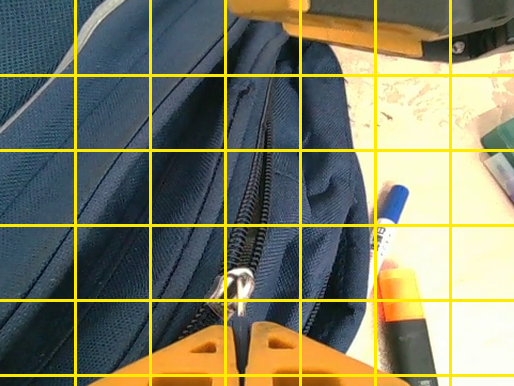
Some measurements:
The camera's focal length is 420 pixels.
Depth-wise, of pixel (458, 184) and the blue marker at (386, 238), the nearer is the blue marker at (386, 238).
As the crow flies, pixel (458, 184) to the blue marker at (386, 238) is 10.6cm.
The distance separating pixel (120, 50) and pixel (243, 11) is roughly 7.2cm.
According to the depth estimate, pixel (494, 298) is 31.4cm from the camera.
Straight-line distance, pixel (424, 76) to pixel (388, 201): 15.3cm.
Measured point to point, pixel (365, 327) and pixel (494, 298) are 11.7cm apart.
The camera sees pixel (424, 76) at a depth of 38.9cm.
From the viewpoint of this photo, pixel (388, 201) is 30.6cm away.
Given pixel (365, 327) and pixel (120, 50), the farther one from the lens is pixel (365, 327).
